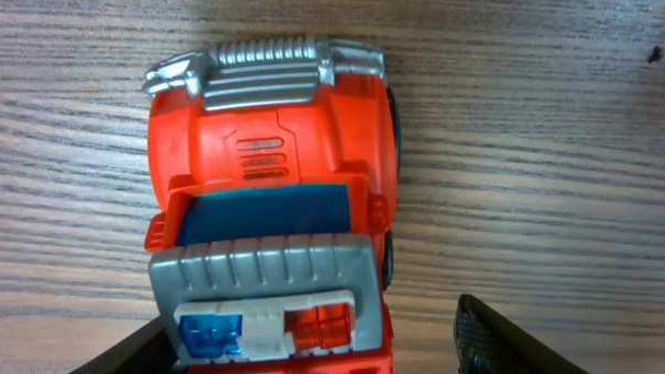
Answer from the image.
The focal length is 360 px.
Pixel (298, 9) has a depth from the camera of 9.5 cm.
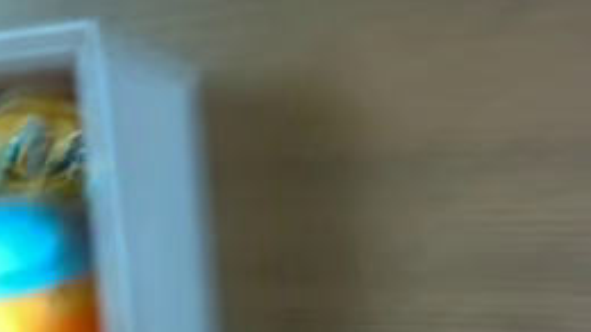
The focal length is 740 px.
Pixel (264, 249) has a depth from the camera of 24.4 cm.
